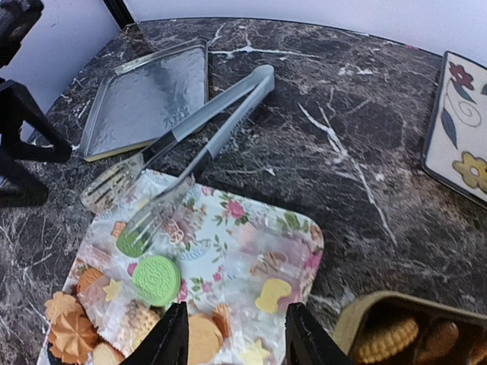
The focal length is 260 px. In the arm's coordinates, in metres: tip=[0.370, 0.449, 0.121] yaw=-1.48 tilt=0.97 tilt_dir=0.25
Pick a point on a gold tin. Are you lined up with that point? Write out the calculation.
Gold tin: at (377, 306)
Spot straight below the gripper: (265, 314)
Error right in the image ≈ 0.070 m
Error up in the image ≈ -0.001 m
Image right, in the arm's axes = (cos(yaw), sin(yaw)) = (cos(-1.48), sin(-1.48)) = (0.091, -0.996)
Image up, in the arm's axes = (-sin(yaw), cos(yaw)) = (0.996, 0.091)
Move = error right × image right + error up × image up = 0.070 × (0.091, -0.996) + (-0.001) × (0.996, 0.091) = (0.005, -0.070) m
Target = tip + move = (0.370, 0.449) + (0.005, -0.070) = (0.375, 0.379) m
Distance to move = √(0.005² + (-0.070)²) = 0.070 m
Lined up (within 0.02 m)? 0.070 ≥ 0.02, so no
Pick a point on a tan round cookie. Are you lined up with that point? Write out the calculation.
Tan round cookie: at (205, 334)
Spot straight below the gripper: (265, 314)
Error right in the image ≈ -0.043 m
Error up in the image ≈ -0.016 m
Image right, in the arm's axes = (cos(yaw), sin(yaw)) = (cos(-1.48), sin(-1.48)) = (0.091, -0.996)
Image up, in the arm's axes = (-sin(yaw), cos(yaw)) = (0.996, 0.091)
Move = error right × image right + error up × image up = -0.043 × (0.091, -0.996) + (-0.016) × (0.996, 0.091) = (-0.020, 0.041) m
Target = tip + move = (0.370, 0.449) + (-0.020, 0.041) = (0.350, 0.490) m
Distance to move = √((-0.020)² + 0.041²) = 0.046 m
Lined up (within 0.02 m)? 0.046 ≥ 0.02, so no
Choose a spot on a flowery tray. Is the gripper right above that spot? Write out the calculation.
Flowery tray: at (211, 224)
Spot straight below the gripper: (265, 314)
Error right in the image ≈ -0.044 m
Error up in the image ≈ 0.076 m
Image right, in the arm's axes = (cos(yaw), sin(yaw)) = (cos(-1.48), sin(-1.48)) = (0.091, -0.996)
Image up, in the arm's axes = (-sin(yaw), cos(yaw)) = (0.996, 0.091)
Move = error right × image right + error up × image up = -0.044 × (0.091, -0.996) + 0.076 × (0.996, 0.091) = (0.072, 0.051) m
Target = tip + move = (0.370, 0.449) + (0.072, 0.051) = (0.442, 0.500) m
Distance to move = √(0.072² + 0.051²) = 0.088 m
Lined up (within 0.02 m)? 0.088 ≥ 0.02, so no
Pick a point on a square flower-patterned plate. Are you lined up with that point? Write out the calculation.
Square flower-patterned plate: at (453, 159)
Spot straight below the gripper: (265, 314)
Error right in the image ≈ 0.187 m
Error up in the image ≈ 0.109 m
Image right, in the arm's axes = (cos(yaw), sin(yaw)) = (cos(-1.48), sin(-1.48)) = (0.091, -0.996)
Image up, in the arm's axes = (-sin(yaw), cos(yaw)) = (0.996, 0.091)
Move = error right × image right + error up × image up = 0.187 × (0.091, -0.996) + 0.109 × (0.996, 0.091) = (0.126, -0.176) m
Target = tip + move = (0.370, 0.449) + (0.126, -0.176) = (0.496, 0.273) m
Distance to move = √(0.126² + (-0.176)²) = 0.216 m
Lined up (within 0.02 m)? 0.216 ≥ 0.02, so no
